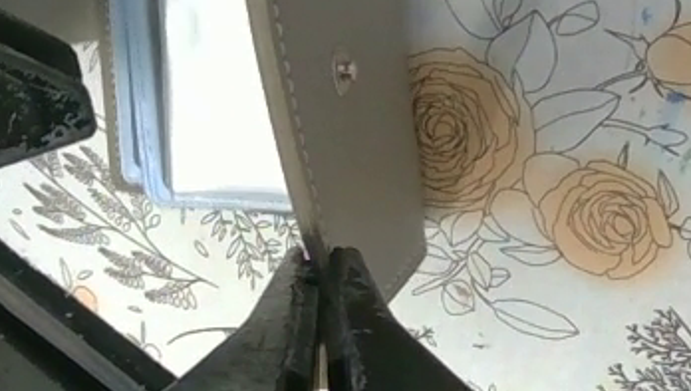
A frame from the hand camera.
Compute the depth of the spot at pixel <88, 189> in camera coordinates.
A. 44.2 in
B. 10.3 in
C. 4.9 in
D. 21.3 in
B.
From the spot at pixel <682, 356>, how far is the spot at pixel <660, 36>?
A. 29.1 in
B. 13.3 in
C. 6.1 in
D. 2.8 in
D.
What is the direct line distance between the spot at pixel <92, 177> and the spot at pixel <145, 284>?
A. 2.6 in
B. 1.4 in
B.
